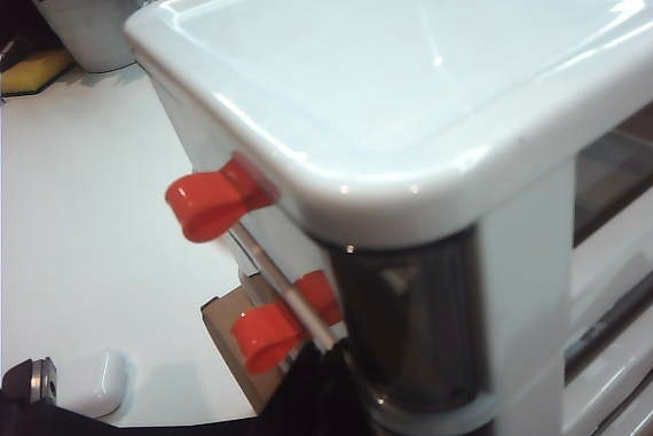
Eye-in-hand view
Operator: pointing at the earphone case at [93, 383]: required horizontal and vertical move
No need to be exact. Don't use digits.
Robot: Left by seventeen centimetres; down by twenty-one centimetres.
Operator: How far past the fingertips, in the pointing direction, is the earphone case at [93, 383]? No need to be exact. Don't use digits.
Robot: Fourteen centimetres.
